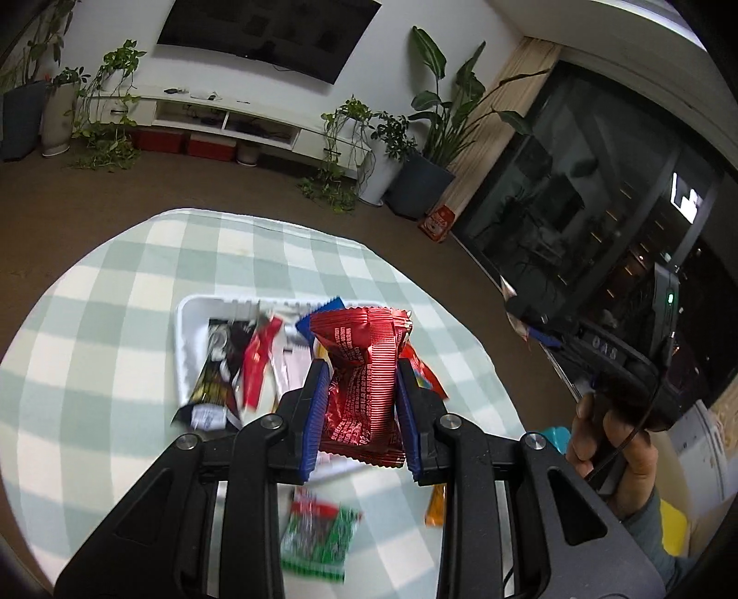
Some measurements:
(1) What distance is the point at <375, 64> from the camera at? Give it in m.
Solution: roughly 1.642 meters
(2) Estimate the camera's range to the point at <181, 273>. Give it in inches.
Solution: roughly 12.1 inches
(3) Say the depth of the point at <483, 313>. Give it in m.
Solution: roughly 1.868 meters
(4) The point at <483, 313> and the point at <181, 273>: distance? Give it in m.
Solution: roughly 1.904 meters
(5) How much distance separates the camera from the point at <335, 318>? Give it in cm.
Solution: roughly 12.4 centimeters
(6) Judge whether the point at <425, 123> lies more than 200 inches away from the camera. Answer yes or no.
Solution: no
